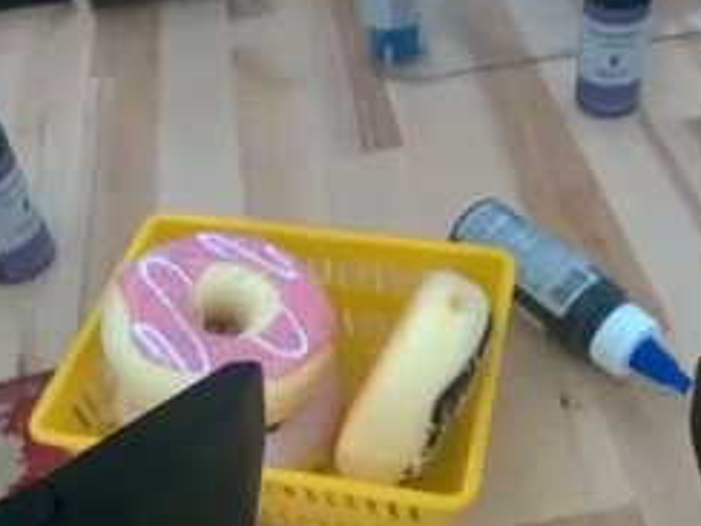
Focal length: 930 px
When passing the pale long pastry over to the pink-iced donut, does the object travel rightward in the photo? No.
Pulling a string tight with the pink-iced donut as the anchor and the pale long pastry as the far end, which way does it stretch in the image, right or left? Right.
